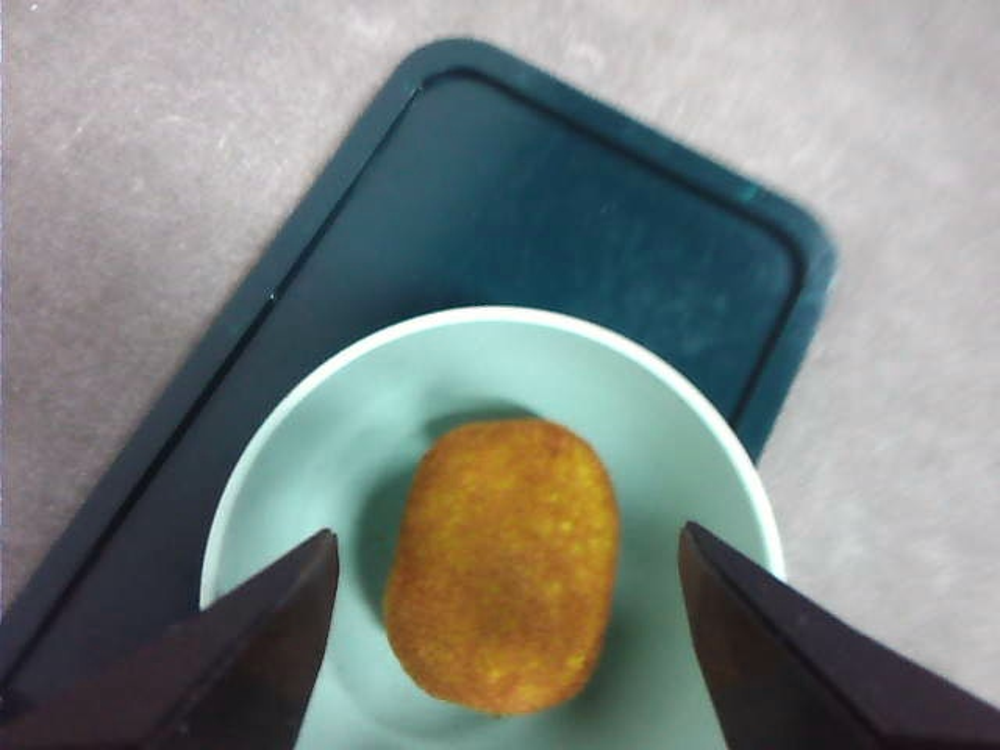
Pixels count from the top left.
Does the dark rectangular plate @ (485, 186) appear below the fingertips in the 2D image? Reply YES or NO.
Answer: NO
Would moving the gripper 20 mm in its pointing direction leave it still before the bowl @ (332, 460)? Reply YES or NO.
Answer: YES
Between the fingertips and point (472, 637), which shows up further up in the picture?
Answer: the fingertips
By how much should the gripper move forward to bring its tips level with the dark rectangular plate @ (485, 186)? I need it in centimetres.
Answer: about 14.2 cm
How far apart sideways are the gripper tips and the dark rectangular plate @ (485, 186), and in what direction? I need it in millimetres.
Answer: left 10 mm
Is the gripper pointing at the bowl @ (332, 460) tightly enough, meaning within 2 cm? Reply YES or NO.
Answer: NO
